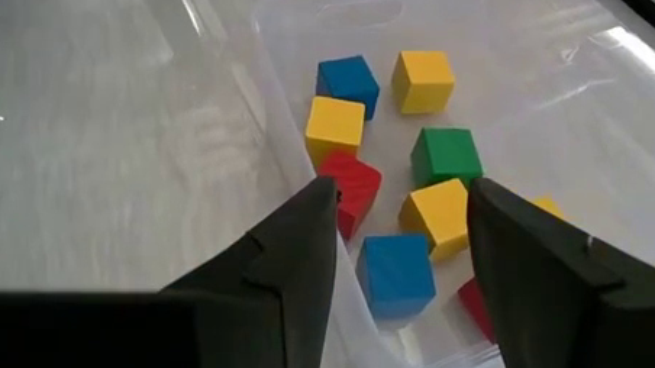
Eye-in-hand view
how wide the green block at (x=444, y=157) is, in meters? 0.037m.
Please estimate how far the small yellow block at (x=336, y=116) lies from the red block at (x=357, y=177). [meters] 0.041m.
